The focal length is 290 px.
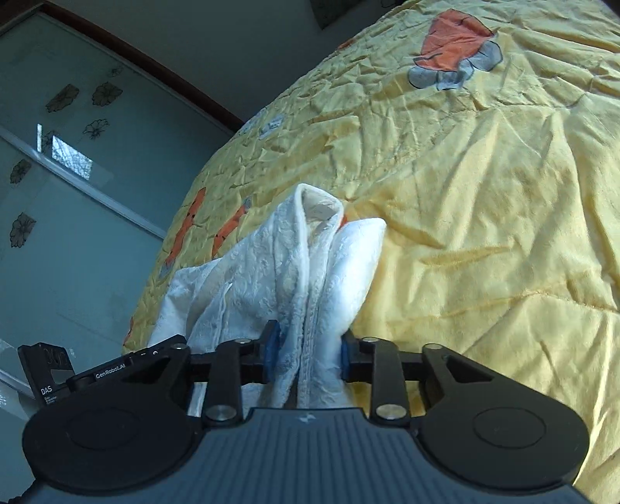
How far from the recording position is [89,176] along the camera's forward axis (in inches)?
34.13

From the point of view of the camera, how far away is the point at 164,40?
1023 millimetres

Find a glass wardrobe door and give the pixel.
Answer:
(78,193)

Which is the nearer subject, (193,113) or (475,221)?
(475,221)

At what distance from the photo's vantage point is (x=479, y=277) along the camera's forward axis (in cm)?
11.2

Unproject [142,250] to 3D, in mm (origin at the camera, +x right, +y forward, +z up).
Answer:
(-632, 970, 41)

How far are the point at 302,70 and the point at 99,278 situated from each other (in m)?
1.25

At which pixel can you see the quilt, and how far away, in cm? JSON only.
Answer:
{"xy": [484, 232], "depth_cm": 11.8}

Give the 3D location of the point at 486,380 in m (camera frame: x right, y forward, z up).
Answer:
(0.049, 0.063, -0.033)

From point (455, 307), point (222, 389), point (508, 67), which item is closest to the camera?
point (222, 389)

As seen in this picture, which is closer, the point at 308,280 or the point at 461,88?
the point at 308,280

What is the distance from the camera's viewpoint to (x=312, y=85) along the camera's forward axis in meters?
0.44

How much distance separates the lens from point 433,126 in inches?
6.85

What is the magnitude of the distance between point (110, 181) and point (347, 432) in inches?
49.08

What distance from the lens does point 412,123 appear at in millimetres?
193

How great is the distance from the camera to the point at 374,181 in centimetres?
19.5

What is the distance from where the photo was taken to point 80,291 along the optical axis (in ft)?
2.49

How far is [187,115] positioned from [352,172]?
1450mm

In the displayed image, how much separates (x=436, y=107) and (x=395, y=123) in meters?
0.04
